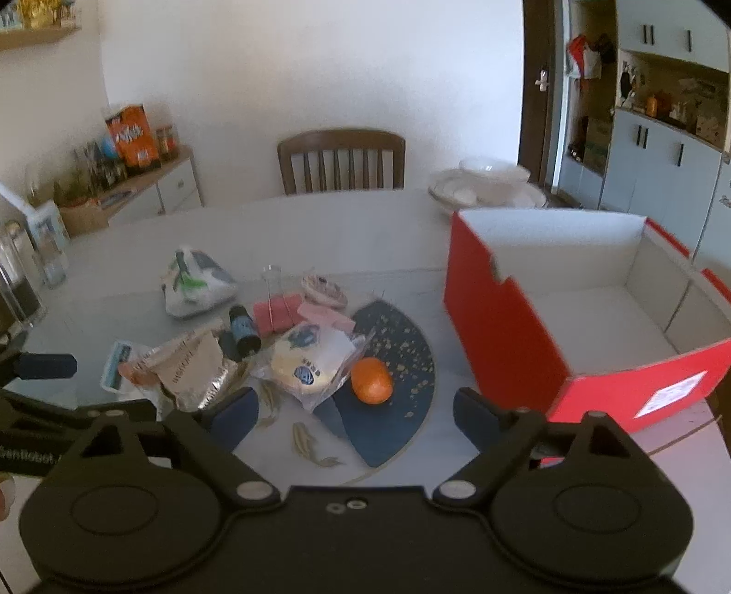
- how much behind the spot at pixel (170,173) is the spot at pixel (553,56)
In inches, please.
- From the viewpoint, the spot at pixel (553,56) is farther than the spot at pixel (170,173) by approximately 43.8 in.
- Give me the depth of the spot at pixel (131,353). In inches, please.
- The camera is separated from the spot at pixel (131,353) by 11.5 in.
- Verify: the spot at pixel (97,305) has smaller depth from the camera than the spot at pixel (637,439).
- No
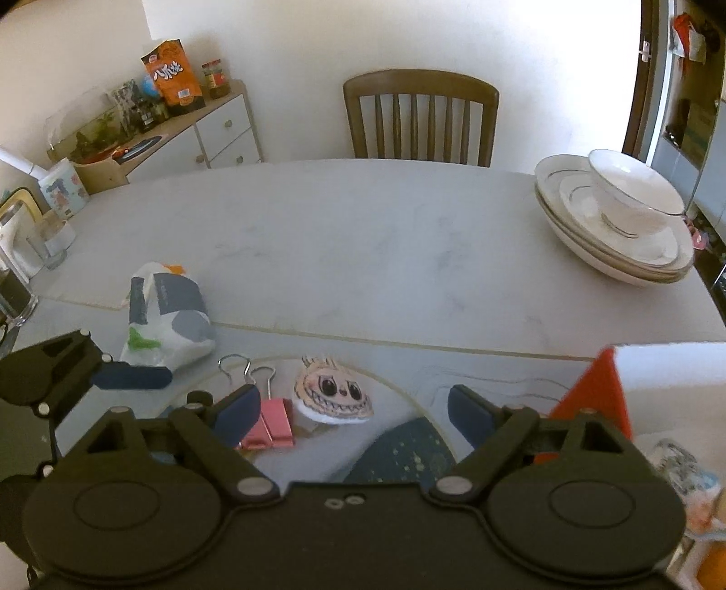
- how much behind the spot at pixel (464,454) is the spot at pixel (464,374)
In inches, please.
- From the viewpoint, the spot at pixel (464,374) is farther than the spot at pixel (464,454) by approximately 1.5 in.
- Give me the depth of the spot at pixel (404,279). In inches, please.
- The camera is separated from the spot at pixel (404,279) by 11.4 in.
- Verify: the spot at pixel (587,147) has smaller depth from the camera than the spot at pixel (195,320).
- No
